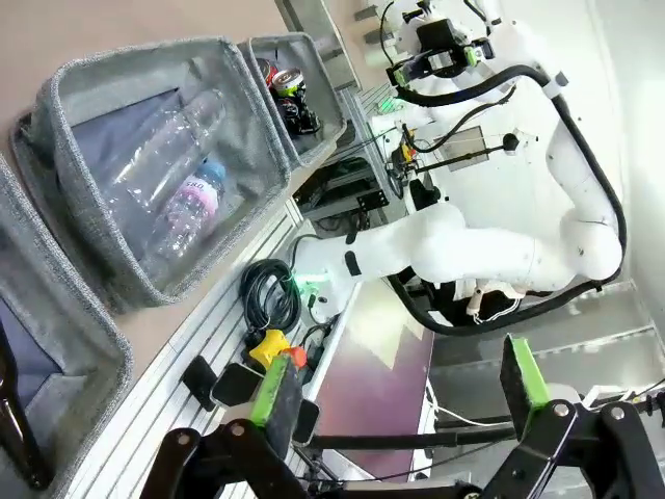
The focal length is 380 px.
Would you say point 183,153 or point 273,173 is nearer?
point 183,153

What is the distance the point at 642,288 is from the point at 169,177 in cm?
367.5

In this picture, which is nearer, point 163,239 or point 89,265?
point 89,265

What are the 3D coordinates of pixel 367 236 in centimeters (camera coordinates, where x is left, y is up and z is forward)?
(-7.2, 3.9, 78.8)

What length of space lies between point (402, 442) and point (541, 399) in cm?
46.9

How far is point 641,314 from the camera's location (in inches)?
97.79

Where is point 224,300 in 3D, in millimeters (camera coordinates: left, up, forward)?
(203, -86, 684)

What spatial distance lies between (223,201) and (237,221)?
7.6 centimetres

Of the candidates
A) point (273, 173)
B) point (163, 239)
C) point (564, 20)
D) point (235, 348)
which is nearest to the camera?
point (163, 239)

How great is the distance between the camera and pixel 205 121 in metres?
0.480

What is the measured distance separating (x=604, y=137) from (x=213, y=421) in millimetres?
3123

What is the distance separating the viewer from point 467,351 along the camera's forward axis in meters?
2.856

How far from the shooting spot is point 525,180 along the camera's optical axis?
2615mm

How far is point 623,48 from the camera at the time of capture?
1759 millimetres

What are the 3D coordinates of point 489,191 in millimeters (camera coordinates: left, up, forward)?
(-1232, 498, 2761)

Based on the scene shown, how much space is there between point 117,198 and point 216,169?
158 millimetres

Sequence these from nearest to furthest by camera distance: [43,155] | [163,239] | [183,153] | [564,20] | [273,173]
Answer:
[43,155], [163,239], [183,153], [273,173], [564,20]

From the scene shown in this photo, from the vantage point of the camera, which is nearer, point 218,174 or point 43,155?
point 43,155

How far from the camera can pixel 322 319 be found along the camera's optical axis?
2.916ft

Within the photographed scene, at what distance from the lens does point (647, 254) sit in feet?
7.784

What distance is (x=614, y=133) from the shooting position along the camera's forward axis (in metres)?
2.246

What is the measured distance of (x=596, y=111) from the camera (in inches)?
87.16

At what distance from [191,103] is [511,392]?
0.503 meters
